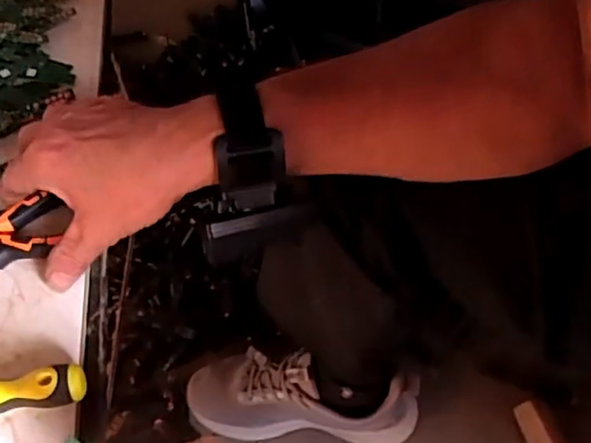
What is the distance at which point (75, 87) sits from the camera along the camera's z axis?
0.465m

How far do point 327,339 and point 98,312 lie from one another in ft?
0.866

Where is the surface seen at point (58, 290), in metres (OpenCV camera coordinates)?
(-0.144, 0.042, 0.373)

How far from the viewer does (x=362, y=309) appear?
1.683 ft

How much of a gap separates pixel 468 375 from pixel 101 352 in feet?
1.696

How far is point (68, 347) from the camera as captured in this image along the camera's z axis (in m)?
0.359

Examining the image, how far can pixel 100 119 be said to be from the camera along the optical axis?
350 millimetres

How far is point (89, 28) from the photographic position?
50.1cm

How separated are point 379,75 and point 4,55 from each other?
0.979 feet

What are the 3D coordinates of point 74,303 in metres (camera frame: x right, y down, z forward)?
(-0.134, 0.050, 0.371)

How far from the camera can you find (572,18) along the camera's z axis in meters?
0.336

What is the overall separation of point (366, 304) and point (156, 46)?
728 mm

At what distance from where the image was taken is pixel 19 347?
357 mm

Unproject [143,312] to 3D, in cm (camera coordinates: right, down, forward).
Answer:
(-20.4, 12.1, 83.0)

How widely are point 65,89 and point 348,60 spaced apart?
8.62 inches

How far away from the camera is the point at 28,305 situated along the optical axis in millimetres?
370

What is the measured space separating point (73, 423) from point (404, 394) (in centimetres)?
42.9

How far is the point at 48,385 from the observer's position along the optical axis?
325 mm
